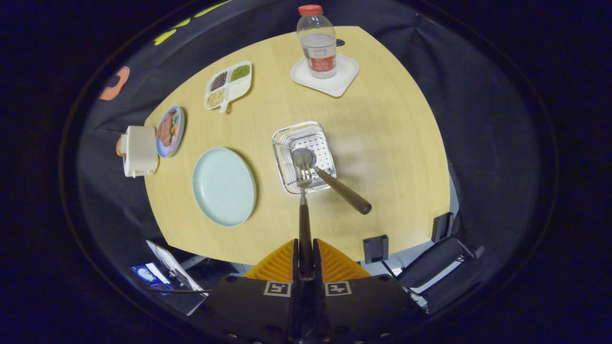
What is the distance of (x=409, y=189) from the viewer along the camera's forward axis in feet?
0.850

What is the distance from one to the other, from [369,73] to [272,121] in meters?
0.259

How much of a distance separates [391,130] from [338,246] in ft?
0.966

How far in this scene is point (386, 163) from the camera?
0.264 meters

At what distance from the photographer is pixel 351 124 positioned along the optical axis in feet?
0.895

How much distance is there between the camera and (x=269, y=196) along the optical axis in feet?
1.014

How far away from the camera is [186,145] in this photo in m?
0.356

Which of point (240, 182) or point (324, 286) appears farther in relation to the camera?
point (240, 182)

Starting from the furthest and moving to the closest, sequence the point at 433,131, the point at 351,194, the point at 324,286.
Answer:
the point at 433,131
the point at 351,194
the point at 324,286

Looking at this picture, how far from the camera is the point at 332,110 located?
27.8 cm

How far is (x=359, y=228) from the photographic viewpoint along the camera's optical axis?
282 mm

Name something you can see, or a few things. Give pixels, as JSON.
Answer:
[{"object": "wire holder", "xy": [287, 138]}, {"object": "fork", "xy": [304, 215]}]

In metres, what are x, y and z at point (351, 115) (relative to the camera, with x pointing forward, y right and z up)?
(0.272, 0.079, 0.131)

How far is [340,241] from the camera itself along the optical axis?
0.291 m

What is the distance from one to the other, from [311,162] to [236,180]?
17.7 centimetres

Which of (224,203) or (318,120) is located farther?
(224,203)

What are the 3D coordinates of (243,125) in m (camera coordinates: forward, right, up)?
(0.315, -0.155, 0.130)

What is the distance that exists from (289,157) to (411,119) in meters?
0.272
